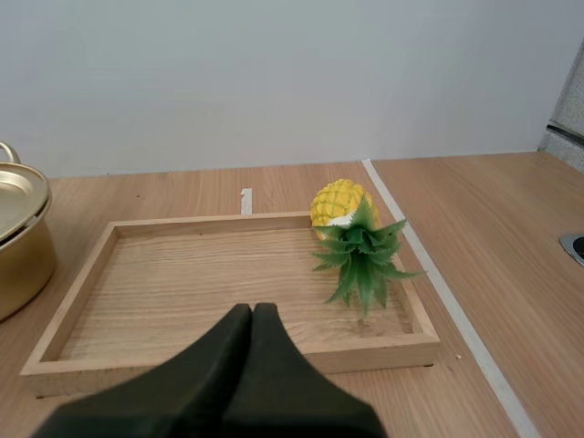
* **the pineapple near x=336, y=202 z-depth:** 11.4 in
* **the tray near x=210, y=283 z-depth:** 11.5 in
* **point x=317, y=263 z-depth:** 12.2 in
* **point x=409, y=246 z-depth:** 13.3 in
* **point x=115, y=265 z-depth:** 12.2 in
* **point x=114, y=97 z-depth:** 16.2 in
